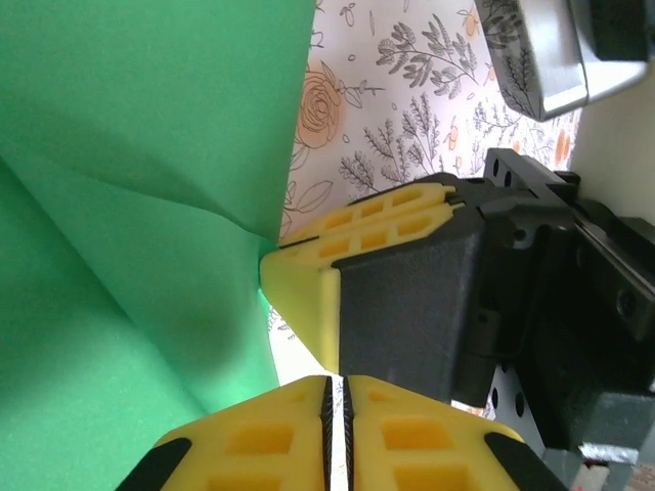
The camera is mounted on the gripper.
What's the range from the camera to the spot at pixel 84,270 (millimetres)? 92 millimetres
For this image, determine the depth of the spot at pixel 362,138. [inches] 6.5 inches
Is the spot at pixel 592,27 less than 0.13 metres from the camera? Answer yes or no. yes
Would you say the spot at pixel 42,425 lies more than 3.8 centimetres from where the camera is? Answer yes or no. yes
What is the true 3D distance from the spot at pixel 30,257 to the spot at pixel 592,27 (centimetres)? 12.4 centimetres
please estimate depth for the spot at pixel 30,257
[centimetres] 8.3 centimetres
